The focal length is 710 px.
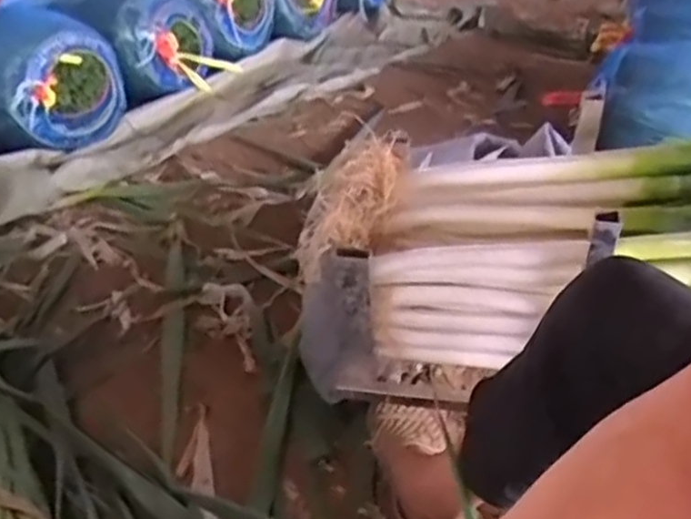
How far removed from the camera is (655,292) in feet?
1.667

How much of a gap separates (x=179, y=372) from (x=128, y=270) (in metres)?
0.294

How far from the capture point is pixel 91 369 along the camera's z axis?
1120mm

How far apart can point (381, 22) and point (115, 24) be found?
103.9cm

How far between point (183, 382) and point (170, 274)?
0.274 meters

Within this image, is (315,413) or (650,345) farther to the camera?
(315,413)

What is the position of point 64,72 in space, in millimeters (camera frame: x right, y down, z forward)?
(-576, -383, 1544)

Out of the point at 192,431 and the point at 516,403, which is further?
the point at 192,431

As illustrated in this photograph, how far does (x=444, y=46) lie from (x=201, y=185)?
1166 millimetres

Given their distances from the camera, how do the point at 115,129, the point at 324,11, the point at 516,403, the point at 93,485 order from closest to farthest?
1. the point at 516,403
2. the point at 93,485
3. the point at 115,129
4. the point at 324,11

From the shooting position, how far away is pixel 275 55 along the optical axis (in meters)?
2.039

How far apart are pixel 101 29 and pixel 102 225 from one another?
501 mm

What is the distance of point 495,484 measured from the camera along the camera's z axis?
715mm

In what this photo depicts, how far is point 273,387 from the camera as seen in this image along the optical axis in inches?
42.40

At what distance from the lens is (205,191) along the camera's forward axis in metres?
1.521

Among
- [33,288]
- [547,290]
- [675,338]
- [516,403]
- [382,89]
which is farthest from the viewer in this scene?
[382,89]

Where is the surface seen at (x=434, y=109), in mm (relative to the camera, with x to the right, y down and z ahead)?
(240, -399, 1898)

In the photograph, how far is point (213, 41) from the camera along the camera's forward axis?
1899 mm

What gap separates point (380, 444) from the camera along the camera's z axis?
2.925ft

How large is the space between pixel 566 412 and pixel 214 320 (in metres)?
0.743

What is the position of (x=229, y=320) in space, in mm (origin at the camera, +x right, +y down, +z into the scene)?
(-191, 104, 1202)

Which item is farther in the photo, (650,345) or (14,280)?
(14,280)

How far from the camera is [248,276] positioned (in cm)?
130.4
